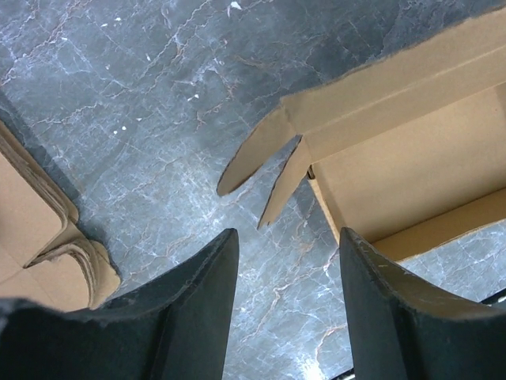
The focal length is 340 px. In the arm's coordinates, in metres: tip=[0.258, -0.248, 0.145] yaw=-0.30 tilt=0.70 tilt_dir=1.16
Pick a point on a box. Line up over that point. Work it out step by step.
Box: at (439, 148)
Where the gripper would land: (274, 183)
Offset right in the image ≈ 0.136 m
Offset up in the image ≈ 0.027 m
Image right, in the arm's axes = (cos(yaw), sin(yaw)) = (cos(-0.30), sin(-0.30)) = (0.955, -0.296)
Image up, in the arm's axes = (-sin(yaw), cos(yaw)) = (0.296, 0.955)
Move = offset right × image right + offset up × image up = 0.136 × (0.955, -0.296) + 0.027 × (0.296, 0.955) = (0.138, -0.014) m
New position = tip + move = (0.258, -0.248) + (0.138, -0.014) = (0.396, -0.262) m
Length of the move = √(0.138² + (-0.014)²) = 0.139 m
Lined up to begin with (within 0.02 m)? 0.139 ≥ 0.02, so no
